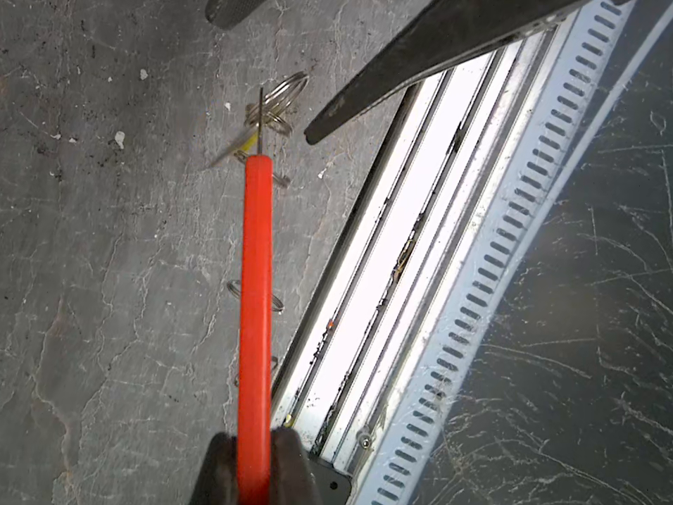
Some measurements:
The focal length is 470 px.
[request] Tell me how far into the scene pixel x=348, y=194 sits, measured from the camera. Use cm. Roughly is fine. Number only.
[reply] 39
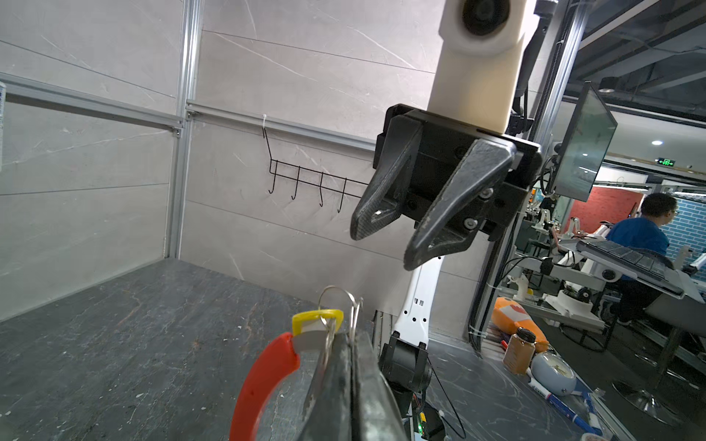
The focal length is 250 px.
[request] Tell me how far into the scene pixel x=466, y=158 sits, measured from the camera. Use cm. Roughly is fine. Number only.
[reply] 13
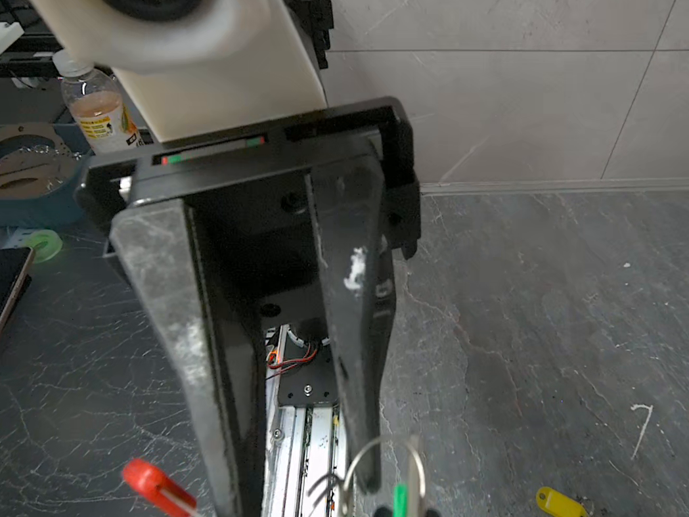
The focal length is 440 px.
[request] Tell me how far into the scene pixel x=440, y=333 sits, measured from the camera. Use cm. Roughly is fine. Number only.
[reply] 54
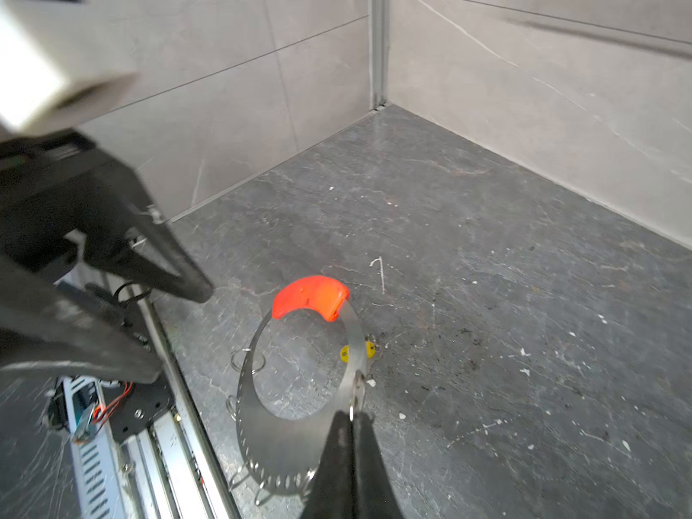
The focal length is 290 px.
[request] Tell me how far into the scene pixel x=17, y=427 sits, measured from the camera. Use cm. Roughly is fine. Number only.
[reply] 39
